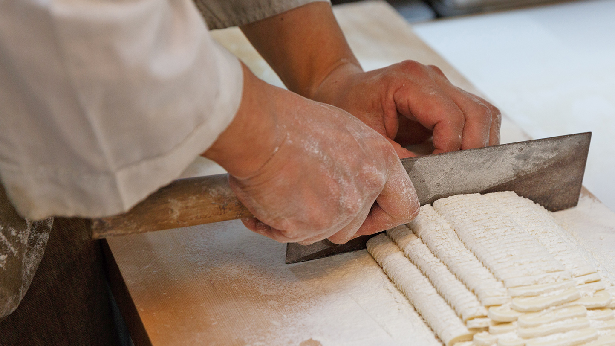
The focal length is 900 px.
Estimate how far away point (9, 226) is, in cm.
56.3
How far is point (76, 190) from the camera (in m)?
0.487
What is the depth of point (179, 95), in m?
0.478
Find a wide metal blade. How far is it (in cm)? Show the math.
Pixel: (486, 174)
Edge pixels: (287, 245), (587, 149)
Size in pixels = √((587 - 287)² + (245 - 149)²) = 315 px
Real size ≈ 22.5 cm
Distance = focal length × real size / size in pixels = 900 × 22.5 / 315 = 64.3 cm
